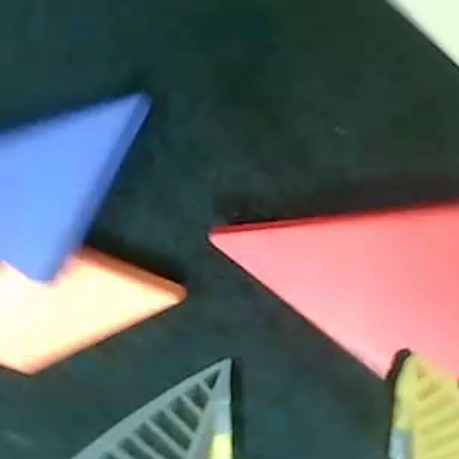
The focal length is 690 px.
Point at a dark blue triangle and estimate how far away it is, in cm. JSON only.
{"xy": [18, 192], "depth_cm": 16.1}
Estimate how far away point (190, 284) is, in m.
0.18
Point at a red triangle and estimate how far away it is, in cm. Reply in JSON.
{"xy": [433, 280], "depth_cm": 16.7}
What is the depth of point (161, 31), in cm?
15.4
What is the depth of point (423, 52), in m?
0.15
